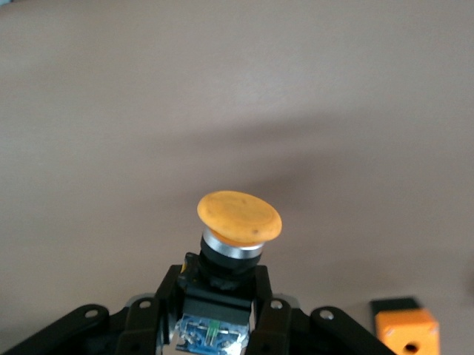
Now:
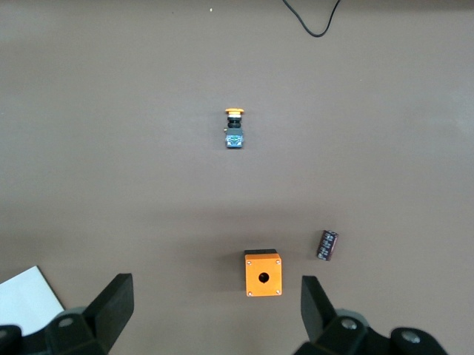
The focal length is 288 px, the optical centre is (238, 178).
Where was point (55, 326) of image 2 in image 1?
on the gripper
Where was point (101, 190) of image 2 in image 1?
[175, 244]
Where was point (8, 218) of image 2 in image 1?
[75, 284]
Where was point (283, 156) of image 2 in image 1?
[425, 172]
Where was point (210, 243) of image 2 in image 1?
[324, 296]
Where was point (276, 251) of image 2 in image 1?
[421, 303]
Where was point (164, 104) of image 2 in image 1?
[240, 121]
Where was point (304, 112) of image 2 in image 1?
[460, 101]
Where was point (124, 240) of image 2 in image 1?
hidden
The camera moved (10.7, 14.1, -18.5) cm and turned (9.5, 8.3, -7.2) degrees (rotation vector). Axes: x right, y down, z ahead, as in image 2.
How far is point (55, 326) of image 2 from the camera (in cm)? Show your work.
Match in image 1: it moves with the camera, so can't triangulate
Estimated depth ≈ 10.8 cm
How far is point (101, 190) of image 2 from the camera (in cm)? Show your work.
Match in image 1: (175, 244)
Lens distortion: small
Corrected for the turn = (175, 244) rotated by (-9.5, -8.3, 7.2) degrees = (113, 289)
Shift in y = 289 - 190 = 99 px
Pixels from centre = 289 - 178 = 111 px
Depth = (focal length * move down - pixels from centre * move ahead) / shift = (288 * 14.1 - 111 * (-18.5)) / 99 = (4060.8 - (-2053.5)) / 99 = 6114.3 / 99 = 61.8 cm
